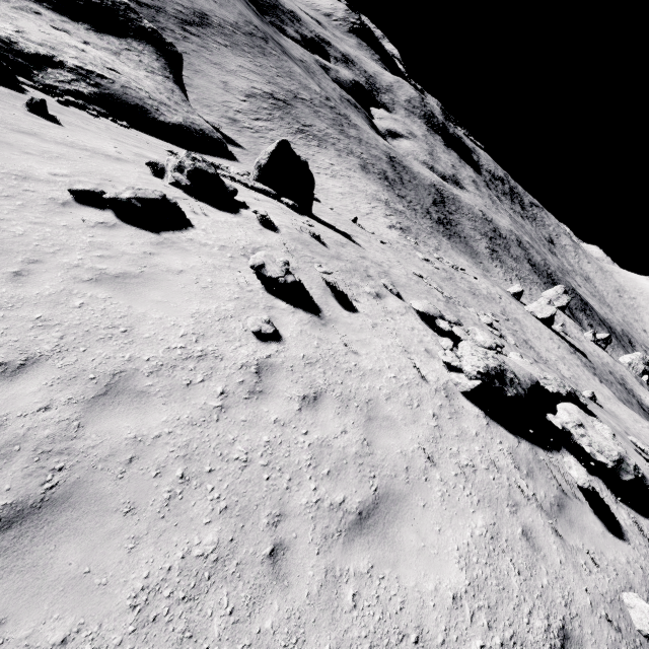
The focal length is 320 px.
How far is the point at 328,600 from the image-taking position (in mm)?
3943

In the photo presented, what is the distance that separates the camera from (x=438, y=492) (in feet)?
17.9

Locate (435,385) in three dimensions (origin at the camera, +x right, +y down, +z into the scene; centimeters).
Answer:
(247, 137, 723)

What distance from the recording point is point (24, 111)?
10539mm

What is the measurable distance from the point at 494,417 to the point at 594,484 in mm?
2810

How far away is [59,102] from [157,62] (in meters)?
19.8

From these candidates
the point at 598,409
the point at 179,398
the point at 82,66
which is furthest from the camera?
the point at 82,66

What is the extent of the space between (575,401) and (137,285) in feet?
40.3

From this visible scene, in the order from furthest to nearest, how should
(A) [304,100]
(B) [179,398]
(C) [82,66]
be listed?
1. (A) [304,100]
2. (C) [82,66]
3. (B) [179,398]

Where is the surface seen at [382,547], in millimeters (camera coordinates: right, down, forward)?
(824, 3146, 4586)

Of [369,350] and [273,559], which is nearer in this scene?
[273,559]

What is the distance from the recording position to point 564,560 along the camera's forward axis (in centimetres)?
528

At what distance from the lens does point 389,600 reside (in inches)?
164

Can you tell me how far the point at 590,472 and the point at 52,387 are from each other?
10.8 meters

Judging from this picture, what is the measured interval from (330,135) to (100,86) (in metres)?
45.4

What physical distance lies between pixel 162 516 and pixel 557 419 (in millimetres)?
8357

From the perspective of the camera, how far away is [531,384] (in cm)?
811

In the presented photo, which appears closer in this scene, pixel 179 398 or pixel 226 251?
pixel 179 398

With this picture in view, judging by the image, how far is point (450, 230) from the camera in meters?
69.3

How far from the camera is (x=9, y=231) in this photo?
5.96m

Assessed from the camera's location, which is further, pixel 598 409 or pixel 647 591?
pixel 598 409

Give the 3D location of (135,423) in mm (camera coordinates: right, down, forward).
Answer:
(-2511, 1313, 4309)

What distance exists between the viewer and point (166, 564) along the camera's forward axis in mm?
3537
